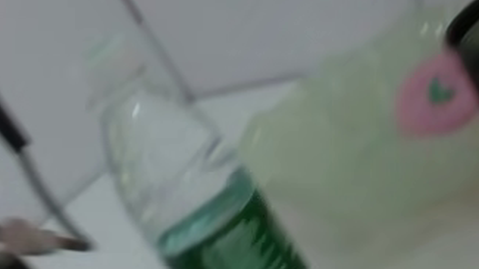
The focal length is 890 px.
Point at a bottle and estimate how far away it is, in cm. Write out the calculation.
Location: (188, 193)
Edges: (149, 239), (246, 171)
Apparent size = √((246 - 149)² + (239 - 171)²) = 118 px
Physical size ≈ 5.7 cm
Depth = focal length × physical size / apparent size = 890 × 5.7 / 118 = 43.0 cm
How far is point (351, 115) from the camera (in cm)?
61.4
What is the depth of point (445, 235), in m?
0.459
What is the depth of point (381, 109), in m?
0.606
